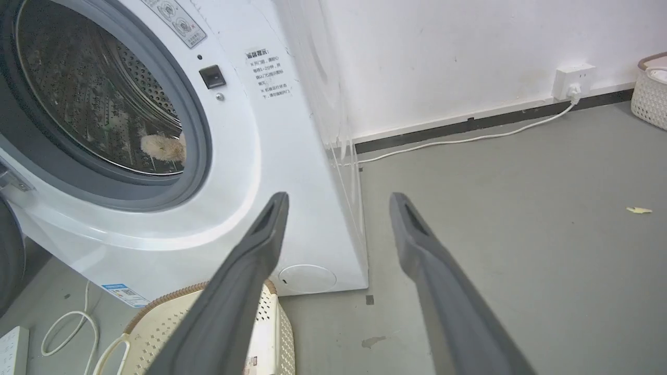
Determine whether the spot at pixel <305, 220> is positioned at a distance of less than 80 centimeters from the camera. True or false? True.
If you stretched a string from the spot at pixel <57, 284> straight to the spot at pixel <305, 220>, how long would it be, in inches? Around 42.2 inches, point to point.
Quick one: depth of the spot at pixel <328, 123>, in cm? The depth is 36.9 centimeters.
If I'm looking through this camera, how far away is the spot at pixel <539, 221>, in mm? 559 millimeters from the camera.
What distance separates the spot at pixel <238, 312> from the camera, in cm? Estimated at 6.2 centimeters.
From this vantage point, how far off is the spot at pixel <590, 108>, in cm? About 79.0 centimeters.
